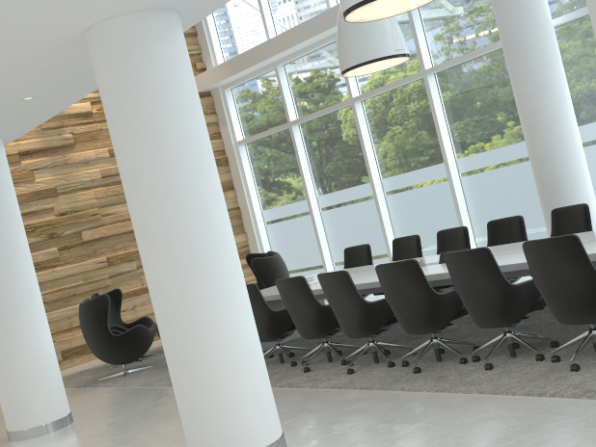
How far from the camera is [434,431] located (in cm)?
546

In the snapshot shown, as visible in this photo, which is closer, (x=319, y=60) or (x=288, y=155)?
(x=319, y=60)

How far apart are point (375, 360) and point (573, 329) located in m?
1.79

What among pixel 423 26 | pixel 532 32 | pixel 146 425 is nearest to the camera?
pixel 146 425

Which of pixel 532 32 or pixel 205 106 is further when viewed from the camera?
pixel 205 106

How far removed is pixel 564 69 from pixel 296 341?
4.95 meters

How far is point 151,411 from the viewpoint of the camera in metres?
8.46

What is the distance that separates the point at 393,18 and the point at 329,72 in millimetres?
4176

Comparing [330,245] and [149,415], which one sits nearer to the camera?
[149,415]

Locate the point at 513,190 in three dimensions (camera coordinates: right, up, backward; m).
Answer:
(3.05, 0.47, -12.17)

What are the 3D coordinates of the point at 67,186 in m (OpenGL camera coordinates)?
(-3.93, 0.63, -14.55)

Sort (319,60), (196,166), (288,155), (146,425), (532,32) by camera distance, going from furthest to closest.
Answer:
(288,155), (319,60), (532,32), (146,425), (196,166)

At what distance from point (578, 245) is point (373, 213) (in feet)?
27.7

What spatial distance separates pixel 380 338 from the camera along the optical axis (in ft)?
30.9

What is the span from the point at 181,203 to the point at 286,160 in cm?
1010

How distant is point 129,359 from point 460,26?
21.7ft

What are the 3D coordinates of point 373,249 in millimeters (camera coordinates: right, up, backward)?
(1277, -433, -14468)

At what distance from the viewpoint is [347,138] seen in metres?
14.4

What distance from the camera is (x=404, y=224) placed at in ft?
45.5

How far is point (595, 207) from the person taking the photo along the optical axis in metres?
10.6

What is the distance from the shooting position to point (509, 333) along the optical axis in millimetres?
6861

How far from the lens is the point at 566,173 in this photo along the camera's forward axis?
10.5 metres

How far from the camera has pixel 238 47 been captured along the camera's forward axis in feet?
52.5
